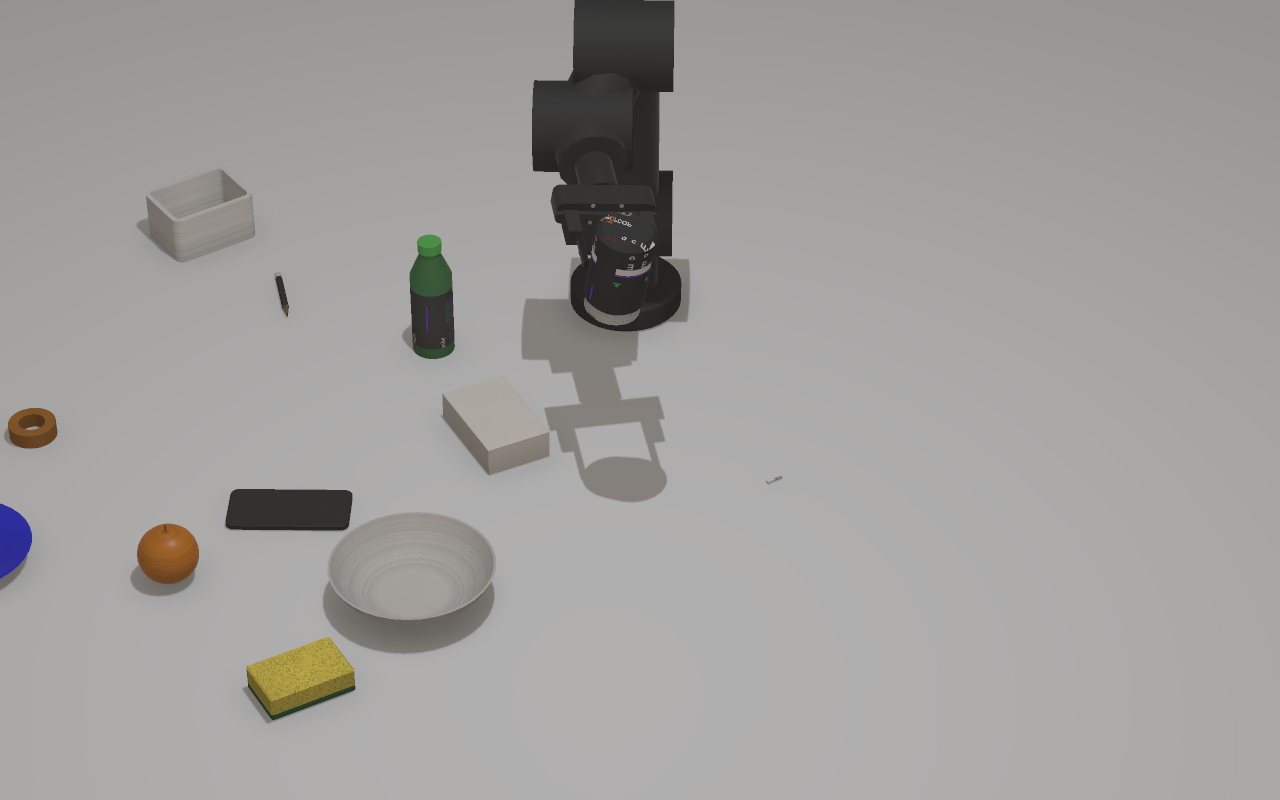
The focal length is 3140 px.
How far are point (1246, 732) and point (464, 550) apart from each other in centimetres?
90.9

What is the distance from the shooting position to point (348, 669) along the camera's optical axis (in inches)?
136.17

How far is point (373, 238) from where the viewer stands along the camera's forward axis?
13.777 feet

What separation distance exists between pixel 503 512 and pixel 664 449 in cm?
22.8

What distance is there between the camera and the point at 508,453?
12.411 ft

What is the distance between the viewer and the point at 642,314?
4012 millimetres

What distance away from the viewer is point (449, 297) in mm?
3939

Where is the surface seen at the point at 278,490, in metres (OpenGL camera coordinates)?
(-0.431, -0.108, -3.749)

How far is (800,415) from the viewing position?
388.6 cm

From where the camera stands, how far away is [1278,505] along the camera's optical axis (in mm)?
3746

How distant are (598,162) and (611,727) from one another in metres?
0.680

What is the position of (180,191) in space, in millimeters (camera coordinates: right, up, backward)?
(-614, 279, -4199)

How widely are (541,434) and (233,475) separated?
14.73 inches

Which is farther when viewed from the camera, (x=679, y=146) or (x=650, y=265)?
(x=679, y=146)

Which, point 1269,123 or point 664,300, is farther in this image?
point 1269,123

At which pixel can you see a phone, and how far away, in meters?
[289, 509], 3.720 meters

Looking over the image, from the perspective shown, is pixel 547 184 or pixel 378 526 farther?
pixel 547 184

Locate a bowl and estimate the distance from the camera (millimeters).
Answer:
(412,568), 3640 millimeters

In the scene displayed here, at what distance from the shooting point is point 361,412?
388.8 centimetres
